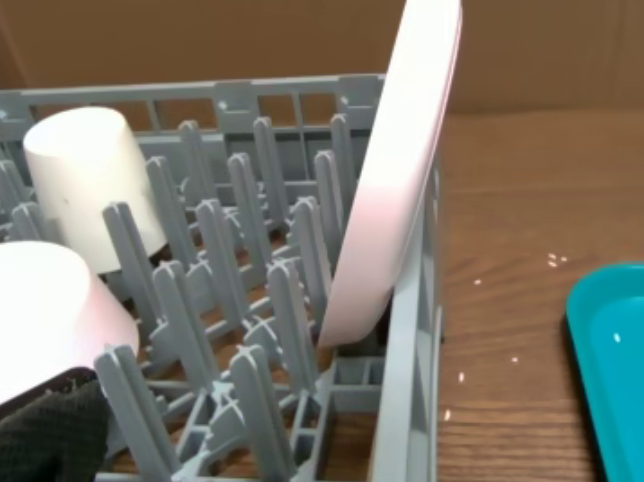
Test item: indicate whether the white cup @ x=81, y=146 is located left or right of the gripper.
Looks like left.
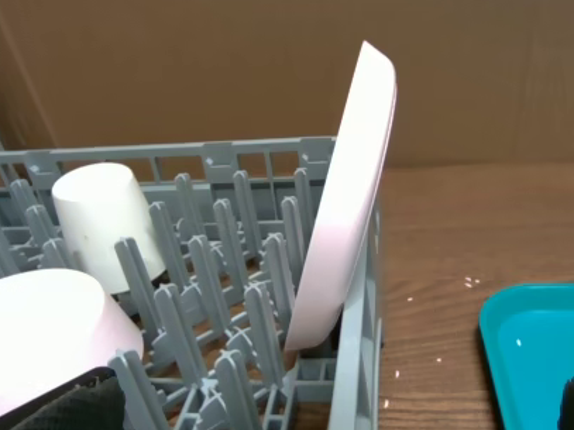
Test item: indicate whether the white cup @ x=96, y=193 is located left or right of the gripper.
Looks like left.
